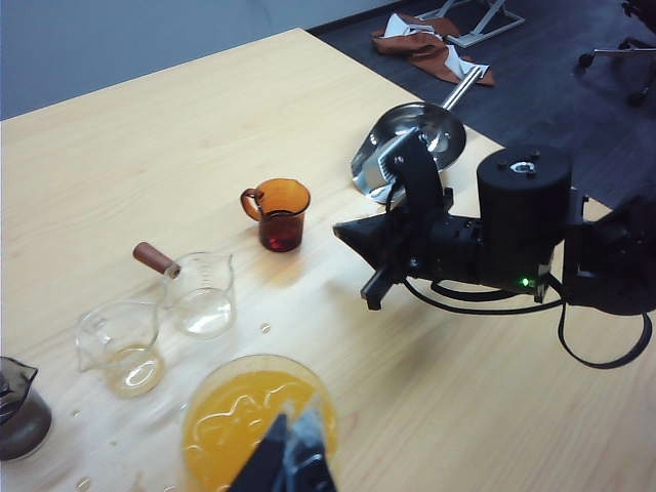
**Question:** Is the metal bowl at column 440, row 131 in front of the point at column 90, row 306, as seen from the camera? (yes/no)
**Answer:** No

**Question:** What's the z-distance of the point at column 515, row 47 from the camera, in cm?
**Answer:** 294.8

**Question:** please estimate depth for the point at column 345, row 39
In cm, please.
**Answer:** 271.1

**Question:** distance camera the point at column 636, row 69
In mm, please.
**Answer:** 2943

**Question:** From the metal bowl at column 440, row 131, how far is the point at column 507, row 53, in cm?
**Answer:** 262.7

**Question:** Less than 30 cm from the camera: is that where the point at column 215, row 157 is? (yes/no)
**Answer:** No

